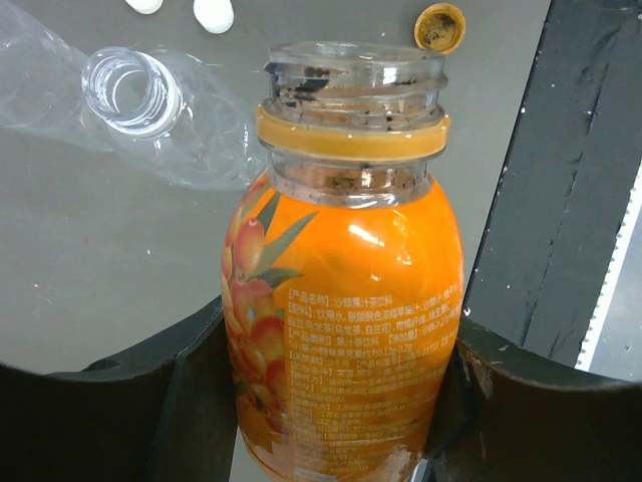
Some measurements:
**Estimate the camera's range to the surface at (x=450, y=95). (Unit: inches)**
About 13.5 in.

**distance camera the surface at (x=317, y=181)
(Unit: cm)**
It's 7.9 cm away.

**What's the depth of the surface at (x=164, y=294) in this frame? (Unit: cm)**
Around 35.2 cm.

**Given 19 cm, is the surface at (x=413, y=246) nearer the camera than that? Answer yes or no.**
yes

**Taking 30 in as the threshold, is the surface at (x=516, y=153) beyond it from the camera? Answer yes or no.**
no

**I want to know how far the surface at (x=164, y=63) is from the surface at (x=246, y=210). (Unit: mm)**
Straight line: 109 mm.

